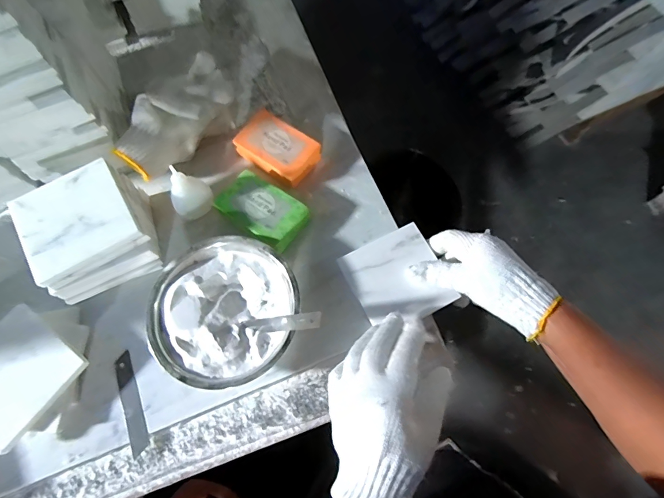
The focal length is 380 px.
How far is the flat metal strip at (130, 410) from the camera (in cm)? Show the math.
Edges: (120, 355), (142, 451)
Actual span ~ 10.1 cm
Span in the image = sqrt((142 - 120)**2 + (451 - 355)**2) = 98 px
Depth = focal length * actual span / span in the image = 380 * 10.1 / 98 = 39.2 cm
